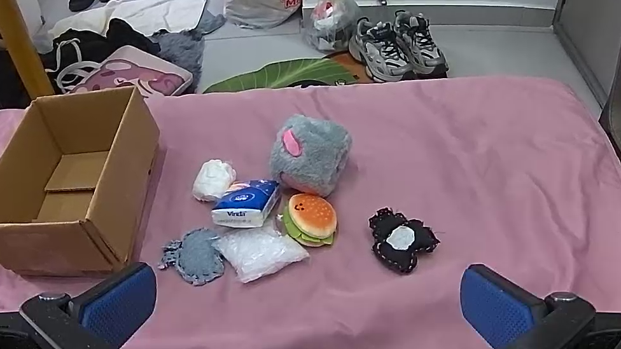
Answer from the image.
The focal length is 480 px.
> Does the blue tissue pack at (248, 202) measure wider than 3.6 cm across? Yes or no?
Yes.
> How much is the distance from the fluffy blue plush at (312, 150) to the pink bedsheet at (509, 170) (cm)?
21.6 cm.
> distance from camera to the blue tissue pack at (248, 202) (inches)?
17.0 in.
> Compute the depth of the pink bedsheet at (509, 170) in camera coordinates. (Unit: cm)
47.4 cm.
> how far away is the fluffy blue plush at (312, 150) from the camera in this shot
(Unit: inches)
17.1 in.
